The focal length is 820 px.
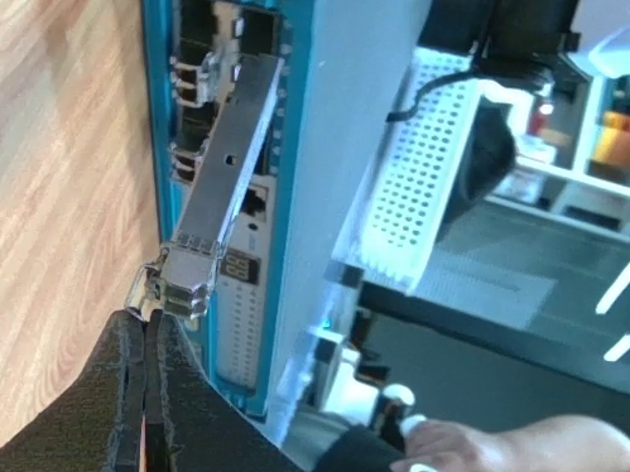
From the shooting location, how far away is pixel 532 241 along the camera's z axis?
446.5 centimetres

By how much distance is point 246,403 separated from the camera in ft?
1.177

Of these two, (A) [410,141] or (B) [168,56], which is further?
(A) [410,141]

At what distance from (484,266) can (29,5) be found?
4.428m

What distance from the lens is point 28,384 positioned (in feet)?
0.650

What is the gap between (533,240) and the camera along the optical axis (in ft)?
14.651

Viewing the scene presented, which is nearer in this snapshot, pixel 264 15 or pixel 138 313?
pixel 138 313

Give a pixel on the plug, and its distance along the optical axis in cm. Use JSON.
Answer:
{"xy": [219, 179], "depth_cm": 17.0}

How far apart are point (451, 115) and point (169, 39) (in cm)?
83.6

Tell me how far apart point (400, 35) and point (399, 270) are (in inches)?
27.14

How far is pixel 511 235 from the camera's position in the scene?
4.513 meters

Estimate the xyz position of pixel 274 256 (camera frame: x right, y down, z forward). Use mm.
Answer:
(-14, 7, 264)

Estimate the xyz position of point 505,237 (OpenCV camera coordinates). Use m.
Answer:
(0.952, 0.010, 4.520)

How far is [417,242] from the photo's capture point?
1031mm

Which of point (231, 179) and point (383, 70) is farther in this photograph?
point (383, 70)

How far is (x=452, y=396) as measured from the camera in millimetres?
4135

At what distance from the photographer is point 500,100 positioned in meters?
1.156

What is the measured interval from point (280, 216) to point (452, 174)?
0.779 metres
